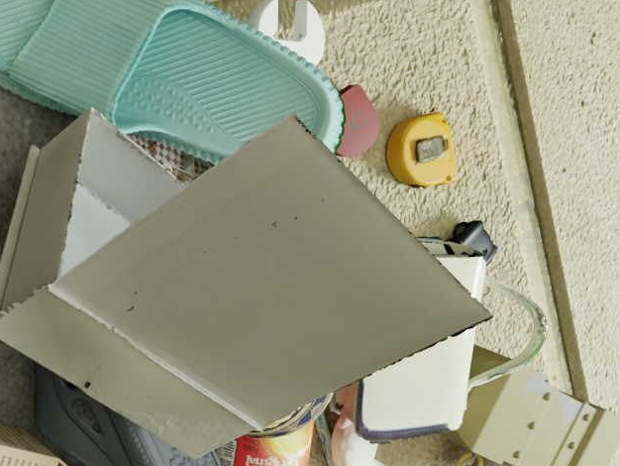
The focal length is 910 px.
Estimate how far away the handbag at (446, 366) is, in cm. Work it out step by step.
Edges: (360, 435), (517, 291)
True size ≈ 17.0 cm
Apparent size = √((517 - 360)² + (435 - 291)²) = 213 px
Depth = focal length · true size / apparent size = 910 · 17.0 / 213 = 72.6 cm
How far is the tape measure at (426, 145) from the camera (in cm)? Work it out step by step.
Edges: (425, 114), (425, 187)
True size ≈ 6.4 cm
Apparent size = 187 - 114 = 73 px
Depth = focal length · true size / apparent size = 910 · 6.4 / 73 = 79.8 cm
